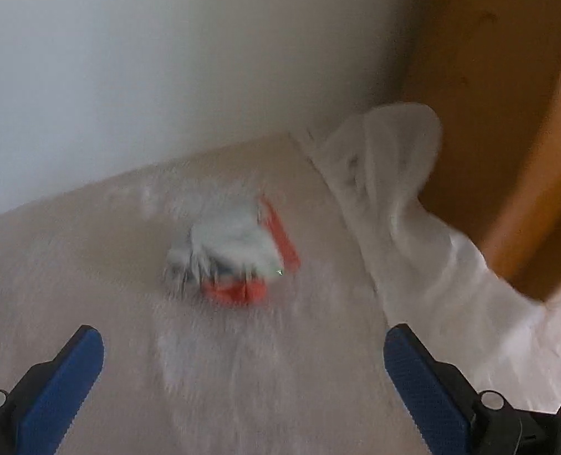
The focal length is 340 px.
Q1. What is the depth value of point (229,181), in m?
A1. 0.194 m

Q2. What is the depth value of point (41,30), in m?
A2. 0.108 m

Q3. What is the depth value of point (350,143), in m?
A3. 0.203 m

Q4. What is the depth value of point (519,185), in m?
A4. 0.138 m

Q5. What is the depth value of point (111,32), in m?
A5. 0.126 m

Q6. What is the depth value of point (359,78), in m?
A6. 0.198 m

